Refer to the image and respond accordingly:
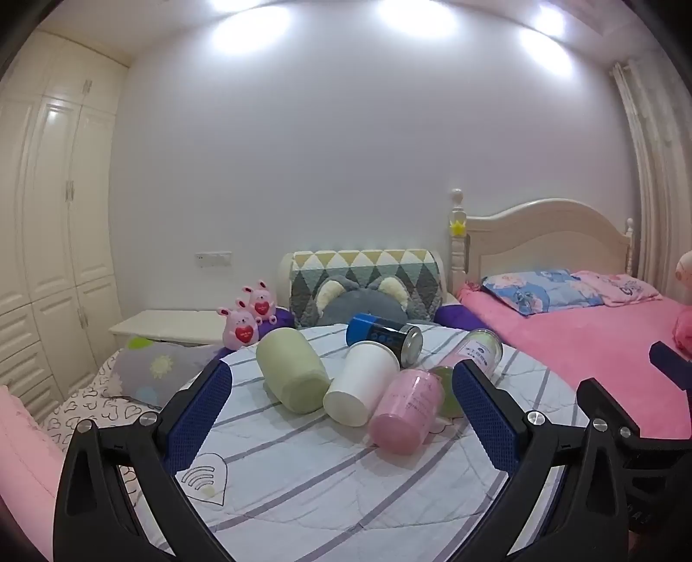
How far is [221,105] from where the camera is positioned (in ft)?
3.705

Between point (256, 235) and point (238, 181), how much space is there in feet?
1.004

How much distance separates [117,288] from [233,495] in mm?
1987

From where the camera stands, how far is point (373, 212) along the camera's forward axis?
1248 millimetres

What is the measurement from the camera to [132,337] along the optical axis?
1.038 m

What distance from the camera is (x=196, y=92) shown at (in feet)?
3.618

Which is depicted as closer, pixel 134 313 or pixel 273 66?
pixel 273 66

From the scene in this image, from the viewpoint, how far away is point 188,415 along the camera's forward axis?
70 mm

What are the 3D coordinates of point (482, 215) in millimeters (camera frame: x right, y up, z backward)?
(740, 359, -1209)

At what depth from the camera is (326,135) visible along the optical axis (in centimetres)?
116.4

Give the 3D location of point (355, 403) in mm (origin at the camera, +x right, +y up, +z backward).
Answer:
(15, -117, -246)

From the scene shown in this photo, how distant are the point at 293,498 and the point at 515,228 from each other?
1.482 meters

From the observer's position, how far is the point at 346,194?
123.4cm

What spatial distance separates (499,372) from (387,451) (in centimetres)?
21.7

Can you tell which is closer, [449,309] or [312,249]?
[449,309]

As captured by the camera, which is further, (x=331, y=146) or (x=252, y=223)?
(x=252, y=223)

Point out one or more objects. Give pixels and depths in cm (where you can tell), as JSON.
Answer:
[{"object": "striped white quilt", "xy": [329, 489], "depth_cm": 17.6}, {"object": "pale green cup", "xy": [294, 374], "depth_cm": 27.4}, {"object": "blue can", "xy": [383, 335]}, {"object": "white paper cup", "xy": [361, 385], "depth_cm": 25.8}, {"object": "pink cup", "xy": [409, 411], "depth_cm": 21.1}]

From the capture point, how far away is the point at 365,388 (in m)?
0.256
